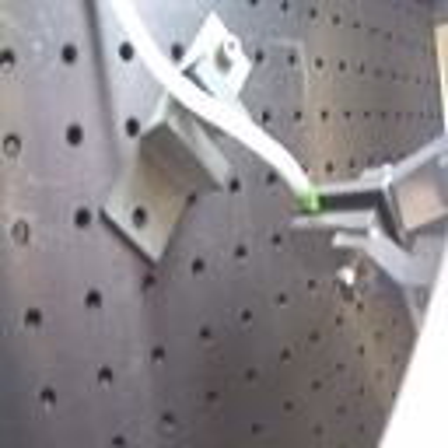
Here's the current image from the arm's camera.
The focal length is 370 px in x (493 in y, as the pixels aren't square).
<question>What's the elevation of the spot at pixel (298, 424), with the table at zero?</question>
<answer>0.000 m</answer>
